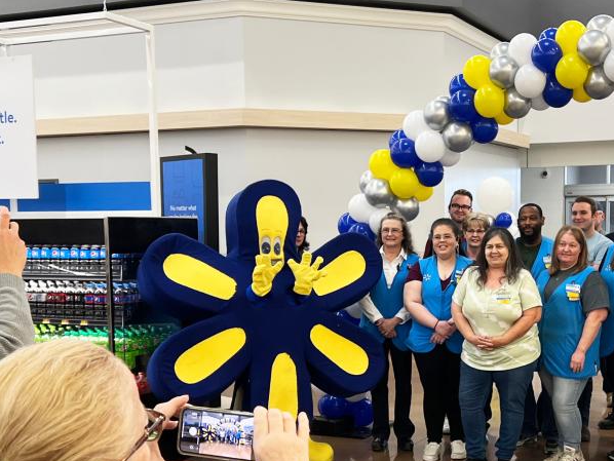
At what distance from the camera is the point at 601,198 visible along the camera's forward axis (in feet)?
39.4

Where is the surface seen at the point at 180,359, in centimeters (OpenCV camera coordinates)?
(-64, 66, 442)

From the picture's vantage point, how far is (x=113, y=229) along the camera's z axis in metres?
4.96

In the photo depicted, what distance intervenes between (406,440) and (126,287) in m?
1.93

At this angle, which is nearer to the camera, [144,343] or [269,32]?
[144,343]

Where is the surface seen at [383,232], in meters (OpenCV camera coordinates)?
(0.49, 0.02, 5.41)

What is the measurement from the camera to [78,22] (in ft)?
18.5

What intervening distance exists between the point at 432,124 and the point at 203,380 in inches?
87.9

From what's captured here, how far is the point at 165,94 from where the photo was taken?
912 centimetres

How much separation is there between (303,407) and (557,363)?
4.84ft

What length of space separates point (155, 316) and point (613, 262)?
2787 millimetres

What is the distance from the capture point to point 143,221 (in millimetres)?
5127

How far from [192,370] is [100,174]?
5649 mm

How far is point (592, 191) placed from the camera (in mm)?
11882

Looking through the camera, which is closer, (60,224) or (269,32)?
(60,224)

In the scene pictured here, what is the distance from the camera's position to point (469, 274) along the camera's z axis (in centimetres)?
482

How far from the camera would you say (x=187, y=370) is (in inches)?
174

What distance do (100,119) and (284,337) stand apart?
5.32 meters

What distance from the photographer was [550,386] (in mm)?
4850

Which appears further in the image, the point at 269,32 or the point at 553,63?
the point at 269,32

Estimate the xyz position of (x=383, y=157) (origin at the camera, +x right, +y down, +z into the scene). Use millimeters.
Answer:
(512, -476, 5719)
